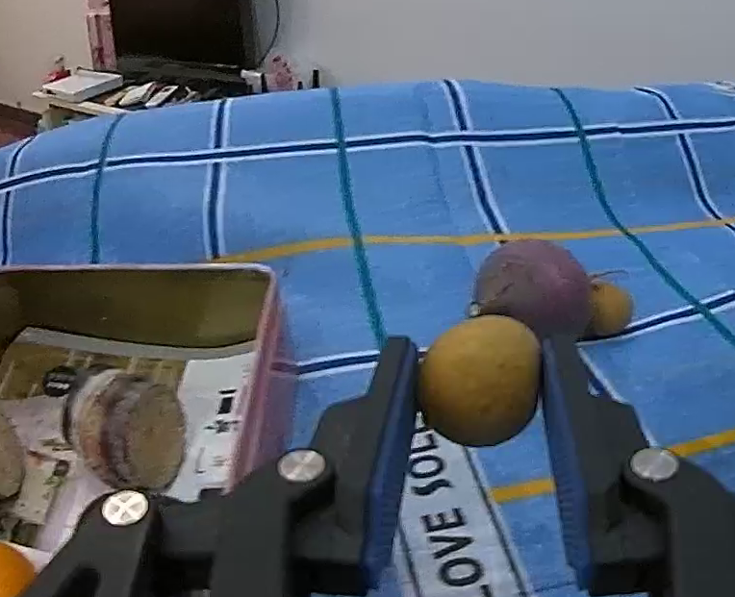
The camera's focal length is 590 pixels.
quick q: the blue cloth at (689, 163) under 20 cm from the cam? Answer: no
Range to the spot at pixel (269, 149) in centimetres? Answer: 34.6
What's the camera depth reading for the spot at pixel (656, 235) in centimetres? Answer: 31.1
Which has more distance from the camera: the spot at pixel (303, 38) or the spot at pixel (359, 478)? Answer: spot at pixel (303, 38)
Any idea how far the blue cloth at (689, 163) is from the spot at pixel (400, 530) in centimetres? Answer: 30.7
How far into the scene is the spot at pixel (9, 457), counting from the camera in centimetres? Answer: 19.2
